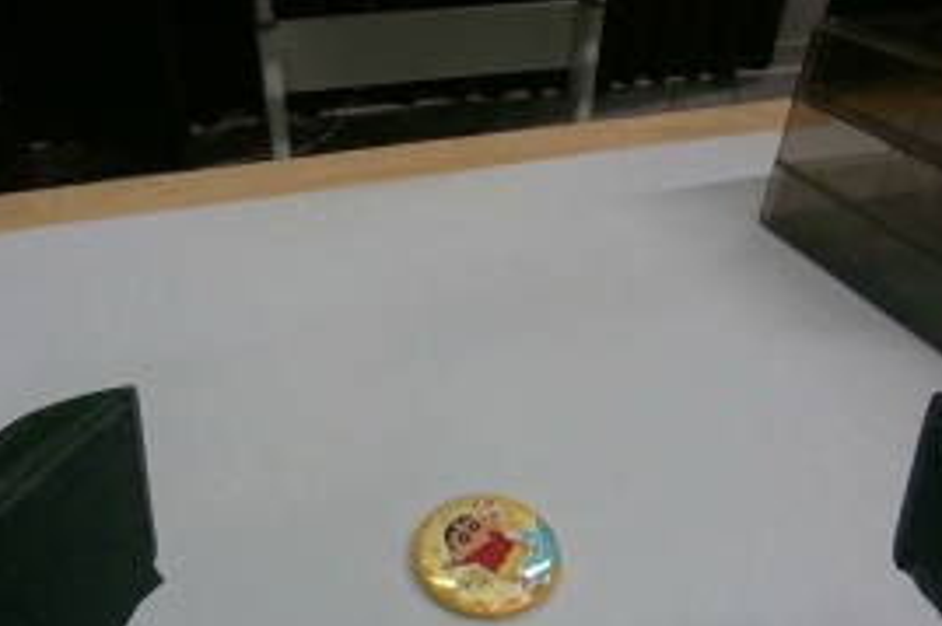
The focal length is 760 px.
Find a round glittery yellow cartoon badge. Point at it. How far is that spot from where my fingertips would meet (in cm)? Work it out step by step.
Where the fingertips would meet: pixel (516, 439), depth ≈ 11.4 cm
Round glittery yellow cartoon badge: pixel (485, 554), depth ≈ 22.7 cm
Ahead = object depth − fingertip depth = 22.7 − 11.4 = 11.3 cm
Right of the fingertips ≈ 0.0 cm
Down from the fingertips ≈ 4.2 cm
Total distance = √(ahead² + right² + down²) = √(11.3² + 0.0² + 4.2²) = 12.1 cm
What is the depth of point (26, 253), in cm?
37.5
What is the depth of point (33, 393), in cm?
29.1
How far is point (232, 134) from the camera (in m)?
2.125
